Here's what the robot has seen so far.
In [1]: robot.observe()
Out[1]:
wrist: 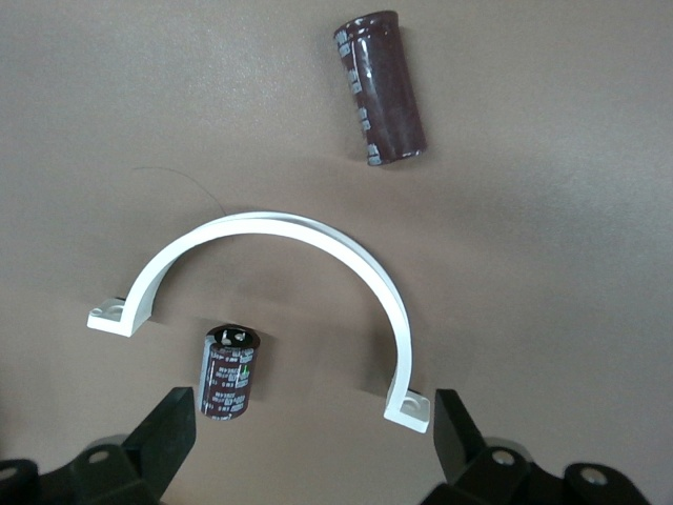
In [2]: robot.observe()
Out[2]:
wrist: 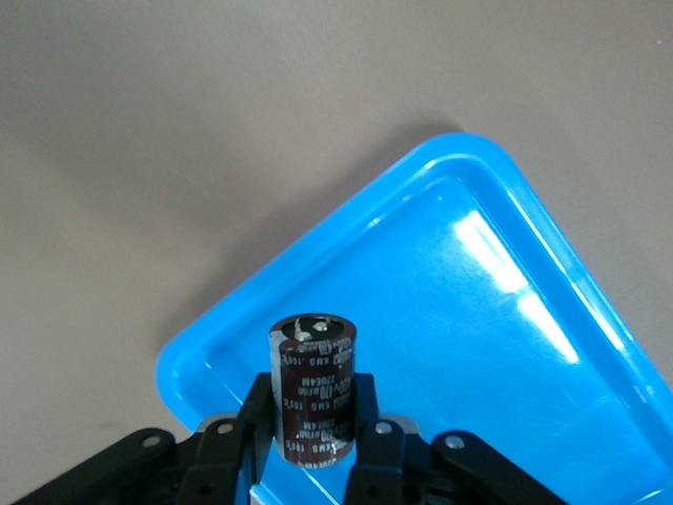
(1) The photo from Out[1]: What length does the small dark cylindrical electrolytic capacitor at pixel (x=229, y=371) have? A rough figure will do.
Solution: 5 cm
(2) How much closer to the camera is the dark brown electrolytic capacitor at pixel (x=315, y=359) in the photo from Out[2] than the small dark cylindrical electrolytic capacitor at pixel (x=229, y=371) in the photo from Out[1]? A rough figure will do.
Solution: 9 cm
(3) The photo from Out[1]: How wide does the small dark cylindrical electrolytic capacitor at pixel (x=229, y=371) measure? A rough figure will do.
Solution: 3 cm
